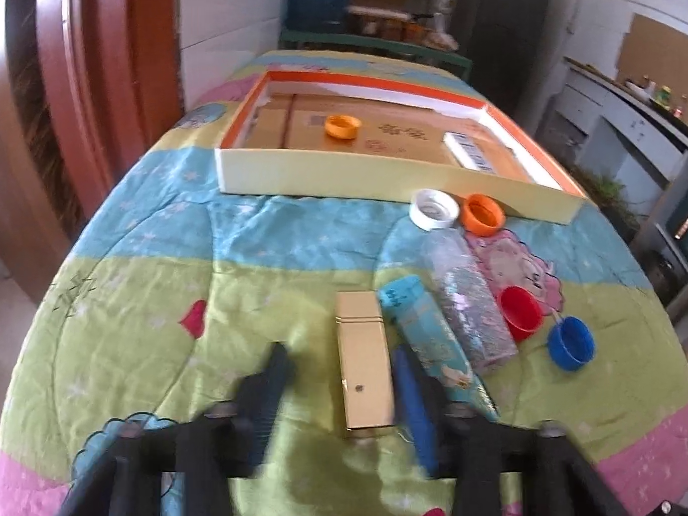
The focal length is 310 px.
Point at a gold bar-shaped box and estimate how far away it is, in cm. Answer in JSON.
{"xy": [362, 333], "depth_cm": 12.2}
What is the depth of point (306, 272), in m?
0.158
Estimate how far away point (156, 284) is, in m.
0.140
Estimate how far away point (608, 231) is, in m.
0.248
